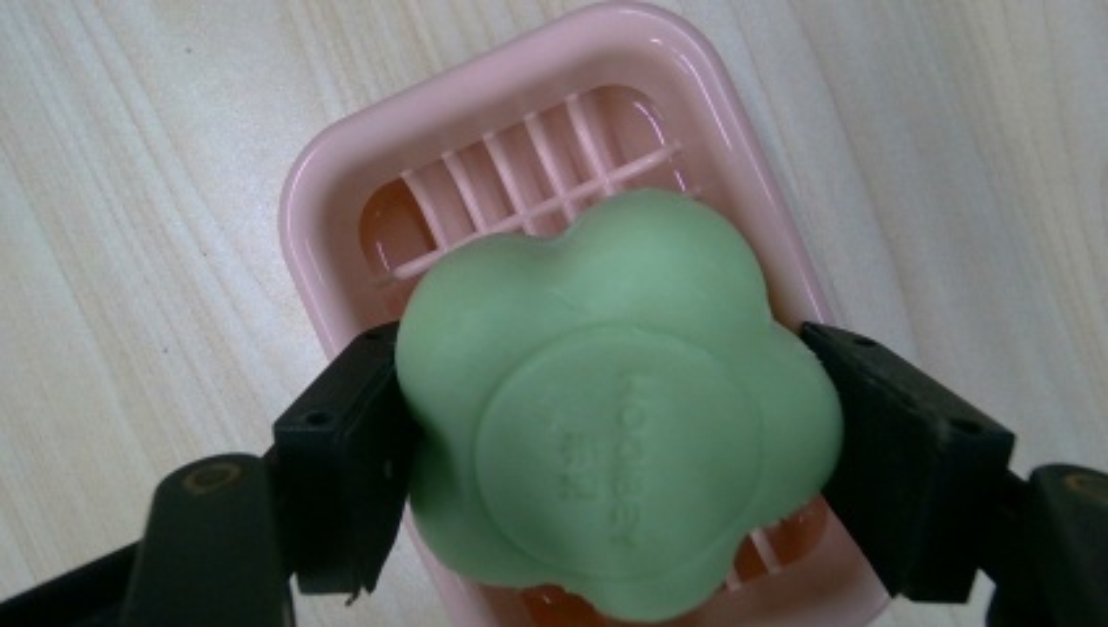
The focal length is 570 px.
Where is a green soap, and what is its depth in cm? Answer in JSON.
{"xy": [625, 408], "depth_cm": 6.5}
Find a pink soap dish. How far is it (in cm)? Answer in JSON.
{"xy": [594, 111], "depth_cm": 11.3}
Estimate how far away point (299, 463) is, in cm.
6.6
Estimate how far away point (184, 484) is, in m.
0.063
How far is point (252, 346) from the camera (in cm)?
13.6
